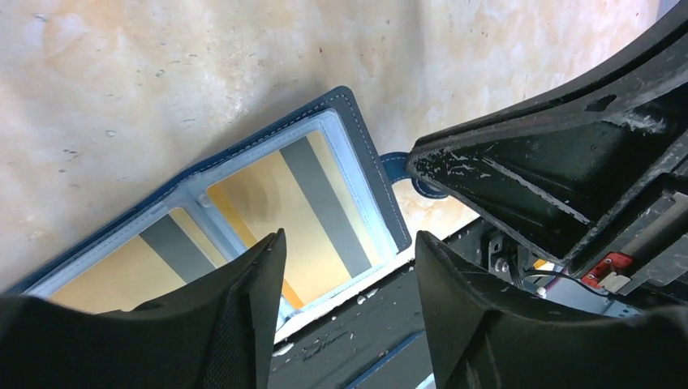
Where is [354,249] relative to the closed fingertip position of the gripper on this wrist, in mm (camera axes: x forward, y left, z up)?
(38, -3, -10)

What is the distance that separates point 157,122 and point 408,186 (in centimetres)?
15.1

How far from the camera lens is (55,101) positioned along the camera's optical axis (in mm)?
117

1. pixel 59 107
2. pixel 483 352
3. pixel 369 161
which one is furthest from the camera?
pixel 369 161

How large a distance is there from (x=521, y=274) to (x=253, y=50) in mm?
300

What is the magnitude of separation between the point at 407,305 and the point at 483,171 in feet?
0.469

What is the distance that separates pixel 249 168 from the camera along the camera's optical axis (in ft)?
0.496

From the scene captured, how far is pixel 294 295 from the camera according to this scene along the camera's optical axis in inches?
7.25

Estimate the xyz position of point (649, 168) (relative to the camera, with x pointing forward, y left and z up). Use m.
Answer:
(0.112, -0.097, 0.008)

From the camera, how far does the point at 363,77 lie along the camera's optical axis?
0.618 ft

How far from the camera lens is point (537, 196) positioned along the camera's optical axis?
147 mm

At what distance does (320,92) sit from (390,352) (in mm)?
195

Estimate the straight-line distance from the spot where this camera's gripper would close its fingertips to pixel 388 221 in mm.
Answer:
42

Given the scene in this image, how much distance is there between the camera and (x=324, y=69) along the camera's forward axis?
0.173 m

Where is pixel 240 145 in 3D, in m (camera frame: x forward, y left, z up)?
(0.158, 0.049, 0.022)

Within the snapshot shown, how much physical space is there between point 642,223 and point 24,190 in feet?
0.686

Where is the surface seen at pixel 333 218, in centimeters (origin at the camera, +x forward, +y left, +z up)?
(17.4, 0.8, -1.2)

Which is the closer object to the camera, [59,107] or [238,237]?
[59,107]

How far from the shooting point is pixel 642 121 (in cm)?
11.0

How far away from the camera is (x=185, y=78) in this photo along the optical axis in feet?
0.453

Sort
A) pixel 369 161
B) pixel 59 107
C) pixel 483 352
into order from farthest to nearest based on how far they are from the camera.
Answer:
pixel 369 161
pixel 59 107
pixel 483 352

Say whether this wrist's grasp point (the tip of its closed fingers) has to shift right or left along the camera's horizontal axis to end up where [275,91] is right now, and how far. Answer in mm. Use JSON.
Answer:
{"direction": "left", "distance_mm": 34}

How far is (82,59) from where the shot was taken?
0.388 ft

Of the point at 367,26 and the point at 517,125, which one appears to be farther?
the point at 367,26

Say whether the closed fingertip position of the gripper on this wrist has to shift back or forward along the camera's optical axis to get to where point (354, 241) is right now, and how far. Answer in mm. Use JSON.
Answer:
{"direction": "forward", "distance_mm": 36}

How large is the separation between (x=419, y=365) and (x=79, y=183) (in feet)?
0.868

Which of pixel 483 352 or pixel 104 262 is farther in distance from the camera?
pixel 104 262
